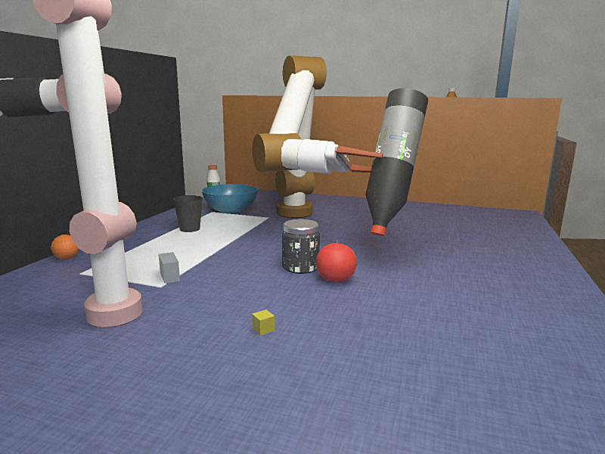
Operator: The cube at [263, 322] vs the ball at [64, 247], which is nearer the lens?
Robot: the cube
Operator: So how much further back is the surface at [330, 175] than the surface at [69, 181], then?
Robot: about 35 cm
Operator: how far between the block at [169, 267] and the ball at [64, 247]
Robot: about 29 cm
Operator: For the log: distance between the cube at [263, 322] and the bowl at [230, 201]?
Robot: about 73 cm
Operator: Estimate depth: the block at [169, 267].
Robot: about 87 cm
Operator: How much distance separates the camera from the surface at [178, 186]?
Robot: about 189 cm
